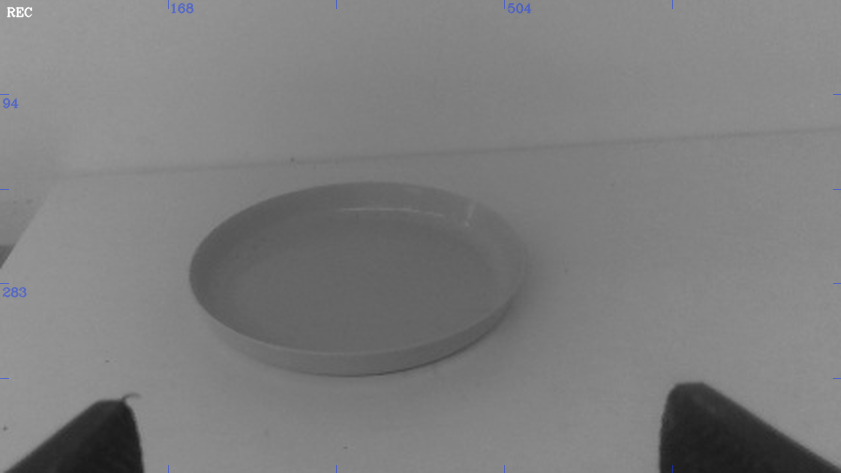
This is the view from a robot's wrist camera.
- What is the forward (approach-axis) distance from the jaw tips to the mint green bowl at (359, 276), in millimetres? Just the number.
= 342
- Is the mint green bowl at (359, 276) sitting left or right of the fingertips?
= left
